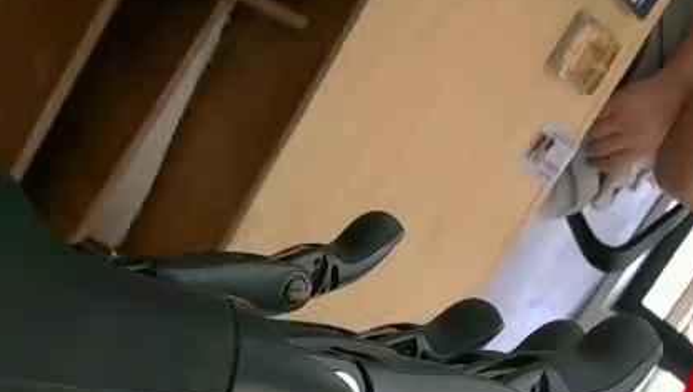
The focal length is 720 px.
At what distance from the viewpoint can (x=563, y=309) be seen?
3.326 meters

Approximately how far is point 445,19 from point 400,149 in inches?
3.83

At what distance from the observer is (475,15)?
0.472 m

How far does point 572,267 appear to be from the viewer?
3.102 meters

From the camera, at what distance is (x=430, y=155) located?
0.530 metres

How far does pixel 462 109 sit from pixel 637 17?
7.75 inches

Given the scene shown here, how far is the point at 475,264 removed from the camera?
0.677 metres

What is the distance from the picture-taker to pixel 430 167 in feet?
1.765

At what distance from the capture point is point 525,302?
2.961 metres

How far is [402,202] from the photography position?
0.541m

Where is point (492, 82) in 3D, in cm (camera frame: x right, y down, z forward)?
(11.0, -8.5, 52.6)

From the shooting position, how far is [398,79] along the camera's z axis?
1.510ft

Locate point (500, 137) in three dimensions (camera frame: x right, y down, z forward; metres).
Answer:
(0.127, -0.048, 0.578)

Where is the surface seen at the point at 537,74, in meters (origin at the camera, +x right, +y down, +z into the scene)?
(0.154, -0.098, 0.560)

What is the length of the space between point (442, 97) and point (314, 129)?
0.109 meters
